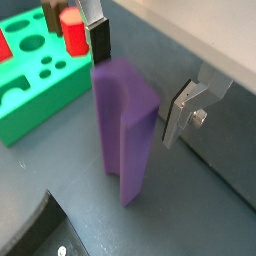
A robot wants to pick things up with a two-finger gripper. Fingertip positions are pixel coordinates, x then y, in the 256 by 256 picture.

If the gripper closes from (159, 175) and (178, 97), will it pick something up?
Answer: No

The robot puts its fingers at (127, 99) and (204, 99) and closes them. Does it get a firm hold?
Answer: No

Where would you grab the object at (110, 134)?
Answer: [[80, 117], [165, 115]]

